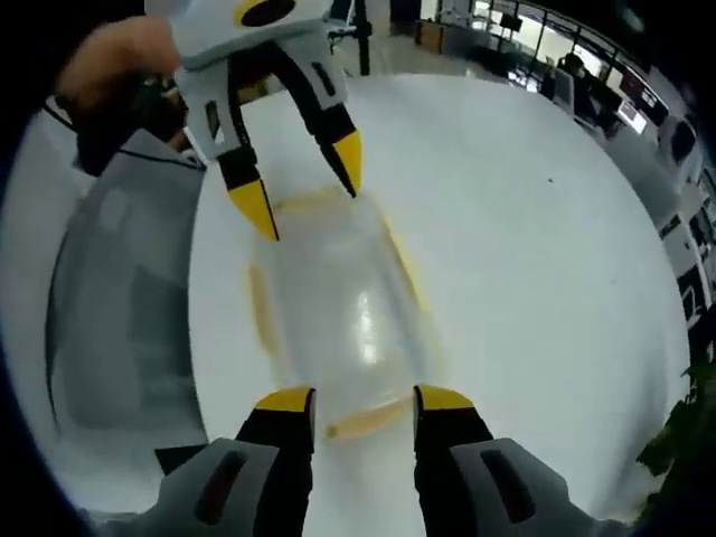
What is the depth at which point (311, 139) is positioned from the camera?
1.128ft

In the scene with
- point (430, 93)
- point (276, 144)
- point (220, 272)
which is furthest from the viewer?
point (430, 93)

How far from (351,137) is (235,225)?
211mm

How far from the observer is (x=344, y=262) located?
247 mm

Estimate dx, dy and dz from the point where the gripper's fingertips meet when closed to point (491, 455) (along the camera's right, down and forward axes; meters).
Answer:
(0.027, -0.002, -0.081)

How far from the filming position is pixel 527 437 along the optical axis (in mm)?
160

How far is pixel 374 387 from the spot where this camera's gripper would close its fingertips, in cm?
8.3

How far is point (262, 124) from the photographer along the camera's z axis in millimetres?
384

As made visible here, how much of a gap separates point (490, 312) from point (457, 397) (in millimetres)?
163

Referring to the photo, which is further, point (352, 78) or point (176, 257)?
point (352, 78)

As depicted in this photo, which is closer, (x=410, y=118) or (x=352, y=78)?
(x=410, y=118)

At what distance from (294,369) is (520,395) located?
0.232 meters

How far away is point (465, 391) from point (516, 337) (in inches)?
3.17

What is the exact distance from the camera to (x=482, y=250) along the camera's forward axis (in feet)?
0.818

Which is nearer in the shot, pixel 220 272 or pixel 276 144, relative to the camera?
pixel 220 272

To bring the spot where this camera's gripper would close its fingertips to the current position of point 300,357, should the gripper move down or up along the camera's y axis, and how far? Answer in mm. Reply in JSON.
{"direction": "down", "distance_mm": 22}

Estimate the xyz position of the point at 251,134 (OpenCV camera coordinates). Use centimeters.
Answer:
(-21.6, -27.7, 37.1)

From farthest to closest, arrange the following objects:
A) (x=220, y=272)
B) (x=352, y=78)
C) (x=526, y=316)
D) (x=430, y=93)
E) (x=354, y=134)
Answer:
(x=352, y=78) → (x=430, y=93) → (x=220, y=272) → (x=526, y=316) → (x=354, y=134)

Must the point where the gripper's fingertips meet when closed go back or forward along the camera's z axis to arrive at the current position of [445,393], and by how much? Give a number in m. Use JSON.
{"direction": "back", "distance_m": 0.034}

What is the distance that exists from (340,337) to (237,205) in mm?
146

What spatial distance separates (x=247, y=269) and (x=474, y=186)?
0.317 metres

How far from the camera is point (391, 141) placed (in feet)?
1.095

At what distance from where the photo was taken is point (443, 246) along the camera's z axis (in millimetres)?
252

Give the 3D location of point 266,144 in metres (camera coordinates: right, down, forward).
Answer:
(-0.165, -0.229, 0.347)

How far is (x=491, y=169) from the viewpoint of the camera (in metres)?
0.310

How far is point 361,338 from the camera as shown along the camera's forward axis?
0.215 meters

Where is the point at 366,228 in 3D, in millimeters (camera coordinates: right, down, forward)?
(6, -52, 264)
